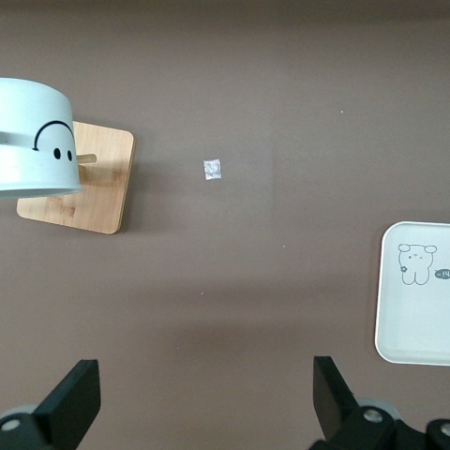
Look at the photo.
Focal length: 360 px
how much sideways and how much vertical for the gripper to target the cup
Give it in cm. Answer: 15.4 cm left; 10.9 cm up
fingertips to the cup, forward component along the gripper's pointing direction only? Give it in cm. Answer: 12.3 cm
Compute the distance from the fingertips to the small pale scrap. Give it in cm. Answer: 42.5 cm
